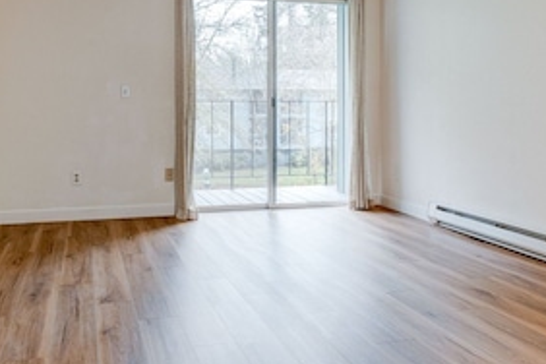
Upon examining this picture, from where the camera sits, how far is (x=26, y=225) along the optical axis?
4824 millimetres

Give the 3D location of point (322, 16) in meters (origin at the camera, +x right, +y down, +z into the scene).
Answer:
(0.51, -1.71, 5.54)

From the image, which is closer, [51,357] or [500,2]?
[51,357]

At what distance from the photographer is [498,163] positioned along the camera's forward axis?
4.19m

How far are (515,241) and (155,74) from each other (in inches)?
129

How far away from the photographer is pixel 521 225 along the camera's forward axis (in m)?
4.01

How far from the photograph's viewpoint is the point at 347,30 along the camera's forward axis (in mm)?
5504

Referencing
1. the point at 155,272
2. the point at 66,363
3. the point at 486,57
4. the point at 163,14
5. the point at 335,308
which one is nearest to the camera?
the point at 66,363

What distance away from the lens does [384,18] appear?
556 centimetres

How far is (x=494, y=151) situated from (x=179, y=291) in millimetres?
2553

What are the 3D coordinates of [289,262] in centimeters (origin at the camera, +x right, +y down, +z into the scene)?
(10, 51, 377)

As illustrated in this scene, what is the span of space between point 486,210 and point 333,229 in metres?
1.20

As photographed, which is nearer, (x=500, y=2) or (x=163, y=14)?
(x=500, y=2)

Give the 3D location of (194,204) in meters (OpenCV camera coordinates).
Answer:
(-0.73, 0.18, 5.18)

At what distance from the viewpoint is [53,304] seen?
2.97 metres

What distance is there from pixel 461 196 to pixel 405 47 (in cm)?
156

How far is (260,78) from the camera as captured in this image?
17.7 ft

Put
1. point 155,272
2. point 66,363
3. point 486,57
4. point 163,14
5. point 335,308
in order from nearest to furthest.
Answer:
1. point 66,363
2. point 335,308
3. point 155,272
4. point 486,57
5. point 163,14

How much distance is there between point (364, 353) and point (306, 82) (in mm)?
3586

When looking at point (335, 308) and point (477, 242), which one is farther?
point (477, 242)

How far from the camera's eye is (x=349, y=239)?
14.4ft

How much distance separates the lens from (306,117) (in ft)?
18.5

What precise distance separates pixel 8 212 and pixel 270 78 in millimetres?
2661
